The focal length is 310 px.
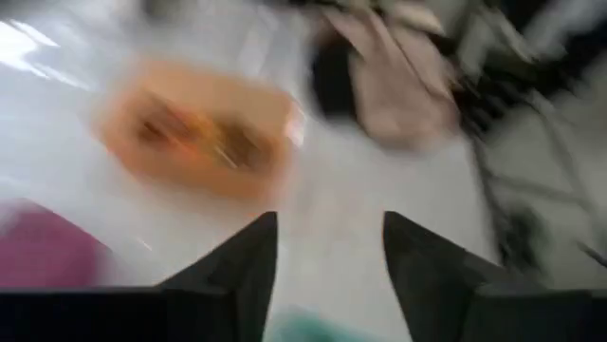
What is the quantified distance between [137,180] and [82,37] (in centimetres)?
27.2

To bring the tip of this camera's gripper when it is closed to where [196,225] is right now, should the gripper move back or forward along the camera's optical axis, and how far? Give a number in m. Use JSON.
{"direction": "forward", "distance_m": 0.212}

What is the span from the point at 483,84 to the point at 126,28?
70.3cm

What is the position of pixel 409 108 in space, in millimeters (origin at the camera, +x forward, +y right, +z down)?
(485, 164, -103)

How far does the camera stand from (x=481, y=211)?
1.386ft

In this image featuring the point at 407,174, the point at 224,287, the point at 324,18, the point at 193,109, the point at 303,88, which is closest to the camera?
the point at 224,287

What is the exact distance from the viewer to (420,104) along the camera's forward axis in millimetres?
499

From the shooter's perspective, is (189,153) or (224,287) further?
(189,153)

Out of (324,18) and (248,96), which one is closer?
(248,96)

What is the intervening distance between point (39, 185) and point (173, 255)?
0.156m

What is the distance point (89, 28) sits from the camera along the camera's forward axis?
0.458 metres

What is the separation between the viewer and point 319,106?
469mm

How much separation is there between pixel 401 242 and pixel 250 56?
1.594 feet

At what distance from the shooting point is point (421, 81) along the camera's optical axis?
513 millimetres

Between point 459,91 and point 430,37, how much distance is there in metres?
0.177

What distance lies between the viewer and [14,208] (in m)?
0.291

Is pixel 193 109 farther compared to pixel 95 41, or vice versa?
pixel 95 41

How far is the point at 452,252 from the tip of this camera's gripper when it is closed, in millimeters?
44

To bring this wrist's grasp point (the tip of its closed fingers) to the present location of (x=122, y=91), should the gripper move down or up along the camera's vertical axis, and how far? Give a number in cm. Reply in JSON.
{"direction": "up", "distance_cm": 10.5}

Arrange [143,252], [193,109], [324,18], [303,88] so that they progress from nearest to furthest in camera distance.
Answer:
[143,252] → [193,109] → [303,88] → [324,18]

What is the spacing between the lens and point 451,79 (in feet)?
1.830

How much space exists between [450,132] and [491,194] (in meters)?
0.120

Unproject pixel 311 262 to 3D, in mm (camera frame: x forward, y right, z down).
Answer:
(325, 6, 94)

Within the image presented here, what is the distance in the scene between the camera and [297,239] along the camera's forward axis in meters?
0.337

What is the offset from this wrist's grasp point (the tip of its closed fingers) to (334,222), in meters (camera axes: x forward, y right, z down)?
(0.250, 0.024, 0.038)

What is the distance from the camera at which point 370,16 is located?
538mm

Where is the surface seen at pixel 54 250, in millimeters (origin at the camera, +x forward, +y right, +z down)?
(236, -195, 59)
